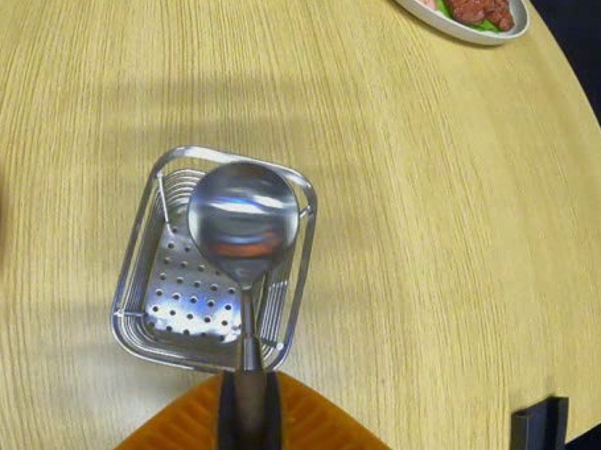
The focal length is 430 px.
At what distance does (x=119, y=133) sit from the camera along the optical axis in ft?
0.929

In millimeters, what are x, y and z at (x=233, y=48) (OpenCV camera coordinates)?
(-52, -165, 321)

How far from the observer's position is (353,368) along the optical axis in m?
0.278

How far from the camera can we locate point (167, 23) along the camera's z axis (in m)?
0.316

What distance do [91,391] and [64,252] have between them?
0.350 feet

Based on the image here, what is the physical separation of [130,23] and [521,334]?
1.444 feet

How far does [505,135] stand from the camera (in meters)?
0.359

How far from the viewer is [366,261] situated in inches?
11.74

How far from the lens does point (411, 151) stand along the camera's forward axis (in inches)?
12.98

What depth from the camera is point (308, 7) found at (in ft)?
1.153

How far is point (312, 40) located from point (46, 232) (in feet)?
0.905

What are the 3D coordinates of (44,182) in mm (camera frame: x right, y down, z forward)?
(-176, -32, 261)

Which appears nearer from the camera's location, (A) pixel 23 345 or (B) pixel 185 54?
(A) pixel 23 345

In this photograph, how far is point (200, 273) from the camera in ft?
0.856

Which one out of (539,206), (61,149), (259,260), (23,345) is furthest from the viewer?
(539,206)

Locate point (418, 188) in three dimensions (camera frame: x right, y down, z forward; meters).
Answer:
(0.090, -0.031, 0.322)

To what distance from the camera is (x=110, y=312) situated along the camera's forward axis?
0.251m

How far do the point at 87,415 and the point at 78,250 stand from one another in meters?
0.127

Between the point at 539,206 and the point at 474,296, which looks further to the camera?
the point at 539,206

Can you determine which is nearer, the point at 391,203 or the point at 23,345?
the point at 23,345

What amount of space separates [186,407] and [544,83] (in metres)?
0.477

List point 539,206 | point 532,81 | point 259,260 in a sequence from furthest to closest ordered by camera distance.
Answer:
1. point 532,81
2. point 539,206
3. point 259,260

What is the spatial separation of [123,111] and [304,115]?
5.35 inches
